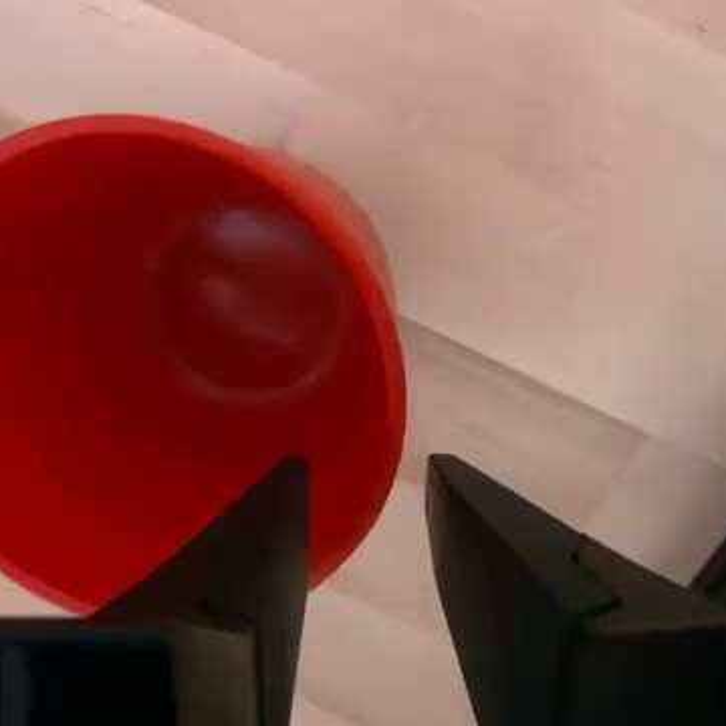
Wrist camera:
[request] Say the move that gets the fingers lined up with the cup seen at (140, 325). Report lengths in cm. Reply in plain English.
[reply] The offset is 5.7 cm left and 0.5 cm up.
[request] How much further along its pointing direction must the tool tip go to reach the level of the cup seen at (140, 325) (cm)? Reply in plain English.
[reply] Estimated 7.0 cm.
